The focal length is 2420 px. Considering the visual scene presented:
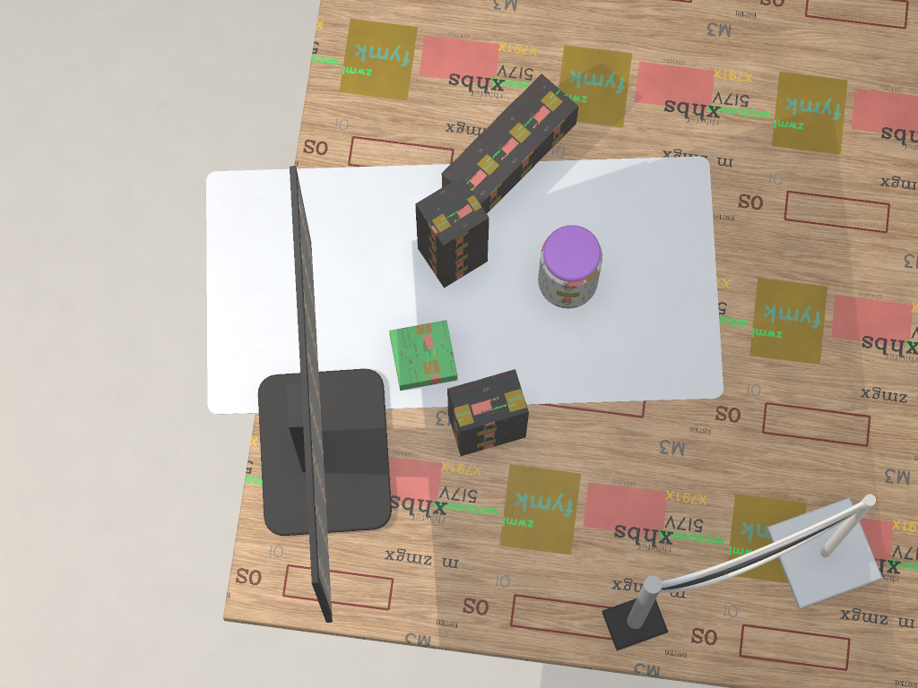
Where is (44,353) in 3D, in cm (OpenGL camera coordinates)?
(-67.9, -1.5, -396.4)

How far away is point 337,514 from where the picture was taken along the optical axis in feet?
10.543

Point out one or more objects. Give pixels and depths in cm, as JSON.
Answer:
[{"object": "monitor", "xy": [342, 436], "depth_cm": 324.0}]

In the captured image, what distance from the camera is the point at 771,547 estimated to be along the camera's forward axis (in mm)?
2930

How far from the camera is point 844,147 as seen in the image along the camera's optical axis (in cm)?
335.7

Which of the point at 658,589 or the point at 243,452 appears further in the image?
the point at 243,452

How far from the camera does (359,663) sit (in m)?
3.834

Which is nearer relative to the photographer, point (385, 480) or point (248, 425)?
point (385, 480)

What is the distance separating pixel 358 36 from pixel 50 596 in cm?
108.2

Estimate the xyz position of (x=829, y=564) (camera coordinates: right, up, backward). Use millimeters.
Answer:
(489, -291, -3192)

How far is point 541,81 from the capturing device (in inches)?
130.08

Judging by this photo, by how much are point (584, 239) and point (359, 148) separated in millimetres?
375

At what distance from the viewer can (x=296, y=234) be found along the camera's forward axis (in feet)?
9.348

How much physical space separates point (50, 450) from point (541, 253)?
3.608 feet

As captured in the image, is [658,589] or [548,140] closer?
[658,589]

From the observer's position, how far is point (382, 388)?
3.257 metres

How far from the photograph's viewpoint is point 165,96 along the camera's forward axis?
4078 mm

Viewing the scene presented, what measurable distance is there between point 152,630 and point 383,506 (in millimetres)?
778
